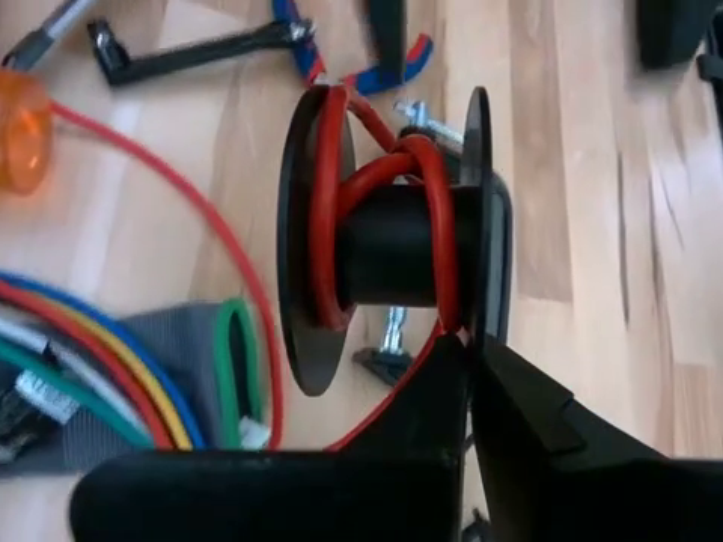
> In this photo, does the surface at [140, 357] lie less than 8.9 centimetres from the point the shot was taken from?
No
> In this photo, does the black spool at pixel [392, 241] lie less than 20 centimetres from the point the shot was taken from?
Yes
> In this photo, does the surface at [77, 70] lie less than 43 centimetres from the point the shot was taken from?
Yes
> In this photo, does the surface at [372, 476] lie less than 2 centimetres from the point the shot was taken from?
No
